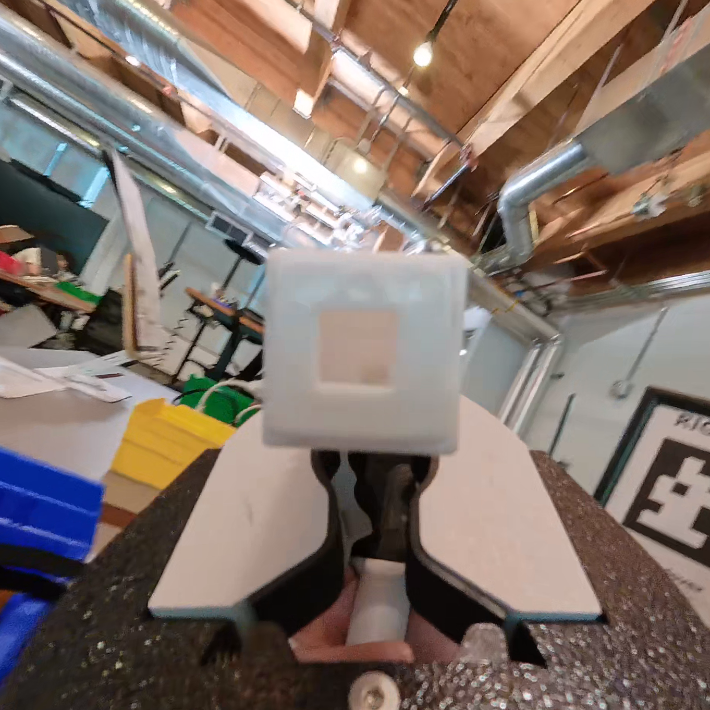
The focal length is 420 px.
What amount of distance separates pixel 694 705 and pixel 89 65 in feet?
21.568

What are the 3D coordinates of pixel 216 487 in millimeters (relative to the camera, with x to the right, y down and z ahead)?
(-27, 27, 82)

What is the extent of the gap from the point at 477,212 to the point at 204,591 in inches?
190.42

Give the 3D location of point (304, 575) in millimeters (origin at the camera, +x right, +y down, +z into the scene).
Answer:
(-8, 36, 64)

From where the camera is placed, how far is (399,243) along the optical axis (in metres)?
4.290

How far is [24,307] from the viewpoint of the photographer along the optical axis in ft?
11.913

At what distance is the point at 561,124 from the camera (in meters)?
3.151

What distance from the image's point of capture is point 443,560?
0.065 m

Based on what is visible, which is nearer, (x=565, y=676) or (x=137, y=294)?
(x=565, y=676)

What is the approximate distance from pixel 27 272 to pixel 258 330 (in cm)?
257.7

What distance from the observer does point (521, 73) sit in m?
2.798

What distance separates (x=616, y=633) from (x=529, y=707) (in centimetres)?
2.0

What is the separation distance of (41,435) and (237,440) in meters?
0.706

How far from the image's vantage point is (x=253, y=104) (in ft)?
11.393

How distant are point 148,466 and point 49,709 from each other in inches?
25.66

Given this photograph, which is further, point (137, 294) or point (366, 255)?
point (137, 294)

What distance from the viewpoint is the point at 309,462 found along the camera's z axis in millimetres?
88

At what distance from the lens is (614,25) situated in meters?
2.066

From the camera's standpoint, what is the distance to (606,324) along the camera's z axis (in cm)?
371.4

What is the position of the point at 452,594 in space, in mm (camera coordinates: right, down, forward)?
(16, 39, 62)
